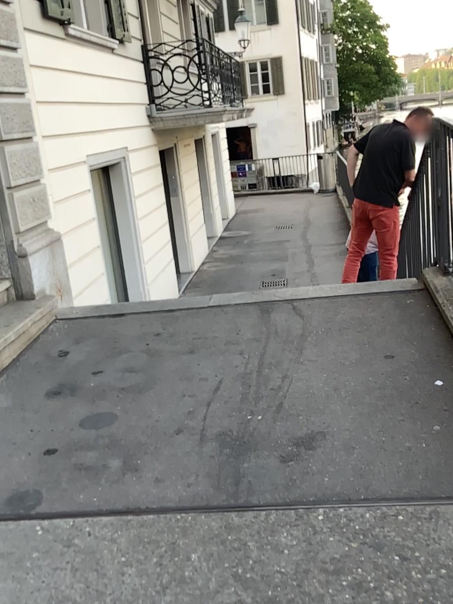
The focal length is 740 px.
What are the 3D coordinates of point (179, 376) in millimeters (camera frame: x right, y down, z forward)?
(-251, 403, 4013)

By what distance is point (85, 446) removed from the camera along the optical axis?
3.38 metres

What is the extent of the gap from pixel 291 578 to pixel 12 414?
1983 mm

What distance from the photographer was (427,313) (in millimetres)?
4588

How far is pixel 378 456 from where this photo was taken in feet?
9.93

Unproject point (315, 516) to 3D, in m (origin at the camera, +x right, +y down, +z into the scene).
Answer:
(0.32, 0.78, 2.68)

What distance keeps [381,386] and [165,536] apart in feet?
4.77

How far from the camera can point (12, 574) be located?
2.52 metres

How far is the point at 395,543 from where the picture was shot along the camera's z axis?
2459 millimetres

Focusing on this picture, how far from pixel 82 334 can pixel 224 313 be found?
3.12 feet

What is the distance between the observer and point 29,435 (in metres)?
3.54

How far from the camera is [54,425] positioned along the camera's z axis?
11.9ft

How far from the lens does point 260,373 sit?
394cm

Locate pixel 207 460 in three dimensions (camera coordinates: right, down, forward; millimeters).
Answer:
(-79, 670, 3144)

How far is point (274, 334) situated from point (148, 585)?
2248mm

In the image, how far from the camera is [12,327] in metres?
4.71
